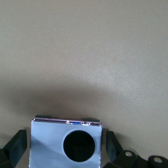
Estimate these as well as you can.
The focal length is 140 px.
From where this photo was taken, how far away is the lavender flip phone located at (65, 143), in meters? A rough figure will do. Return JSON.

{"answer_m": 0.14}

